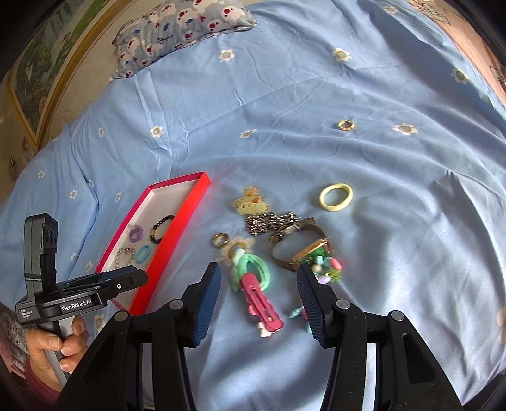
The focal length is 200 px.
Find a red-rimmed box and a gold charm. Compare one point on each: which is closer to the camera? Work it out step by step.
Red-rimmed box: at (178, 196), depth ≈ 39.6 cm
Gold charm: at (252, 203), depth ≈ 24.2 cm
Compare the depths: 24.2 < 39.6
Closer to the camera: gold charm
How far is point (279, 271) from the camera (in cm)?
18.4
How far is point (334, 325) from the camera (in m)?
0.07
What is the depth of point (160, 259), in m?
0.26
